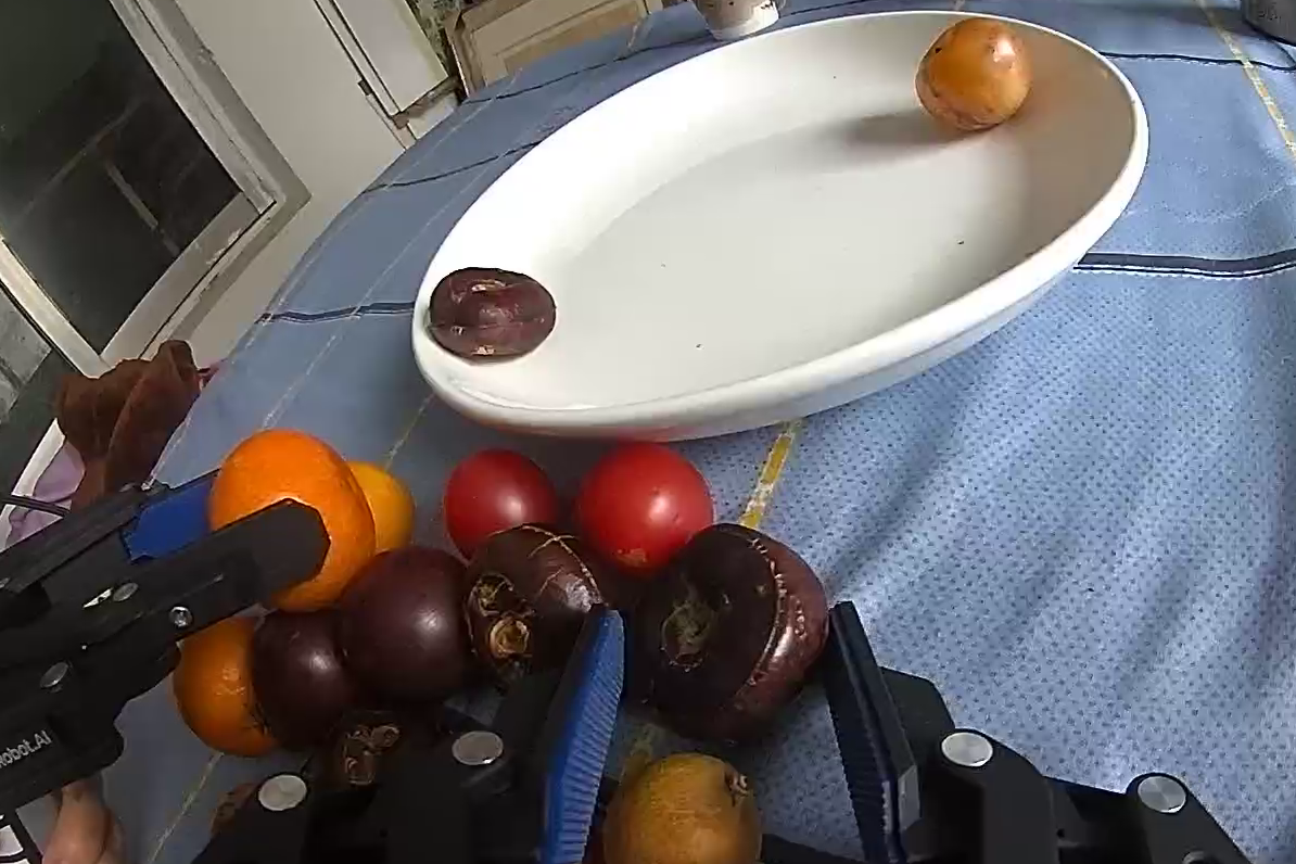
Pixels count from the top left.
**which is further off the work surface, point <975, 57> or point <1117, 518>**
Point <975, 57> is higher.

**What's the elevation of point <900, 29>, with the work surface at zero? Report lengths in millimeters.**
It's 28 mm up.

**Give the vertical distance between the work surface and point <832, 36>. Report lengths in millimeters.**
Its height is 28 mm.

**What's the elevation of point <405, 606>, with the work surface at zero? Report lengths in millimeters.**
It's 29 mm up.

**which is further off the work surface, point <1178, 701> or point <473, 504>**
It's point <473, 504>.

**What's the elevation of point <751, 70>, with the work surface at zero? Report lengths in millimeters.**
It's 23 mm up.

